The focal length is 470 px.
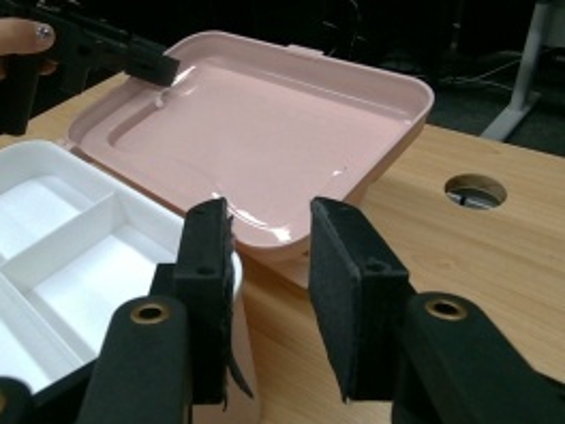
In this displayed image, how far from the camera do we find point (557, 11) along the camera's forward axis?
1.473m

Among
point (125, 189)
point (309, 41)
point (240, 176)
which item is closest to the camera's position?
point (125, 189)

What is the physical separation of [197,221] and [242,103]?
29.3cm

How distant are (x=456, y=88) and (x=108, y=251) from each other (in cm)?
190.3

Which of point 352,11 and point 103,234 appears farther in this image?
point 352,11

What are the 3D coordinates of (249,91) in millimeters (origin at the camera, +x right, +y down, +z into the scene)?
(-28, -100, 381)

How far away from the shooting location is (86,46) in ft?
1.045

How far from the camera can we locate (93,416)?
0.158 ft

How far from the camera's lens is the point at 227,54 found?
1.318 ft

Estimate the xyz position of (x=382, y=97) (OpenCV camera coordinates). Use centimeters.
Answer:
(7.0, -8.2, 34.3)

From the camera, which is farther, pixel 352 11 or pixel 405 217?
pixel 352 11

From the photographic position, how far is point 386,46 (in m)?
2.126

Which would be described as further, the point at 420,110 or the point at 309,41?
the point at 309,41

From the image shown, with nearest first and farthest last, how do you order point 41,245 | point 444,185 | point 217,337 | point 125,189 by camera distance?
point 217,337 → point 41,245 → point 125,189 → point 444,185

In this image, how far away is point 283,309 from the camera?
1.122ft

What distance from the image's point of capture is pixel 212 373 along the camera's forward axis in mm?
75

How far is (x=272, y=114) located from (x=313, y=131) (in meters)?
0.039

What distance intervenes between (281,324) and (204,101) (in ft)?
0.612

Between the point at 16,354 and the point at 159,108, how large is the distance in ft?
0.750

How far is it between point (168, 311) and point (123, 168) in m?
0.264

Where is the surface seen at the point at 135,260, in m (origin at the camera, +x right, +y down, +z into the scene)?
(-0.078, 0.026, 0.242)

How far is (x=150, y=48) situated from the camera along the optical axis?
36.1cm

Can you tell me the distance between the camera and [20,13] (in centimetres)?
29.4
